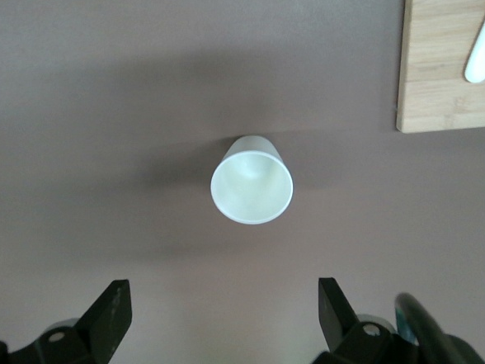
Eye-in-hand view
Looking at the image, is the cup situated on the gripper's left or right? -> right
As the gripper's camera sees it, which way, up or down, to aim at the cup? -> up
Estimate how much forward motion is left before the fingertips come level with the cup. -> 0.206 metres
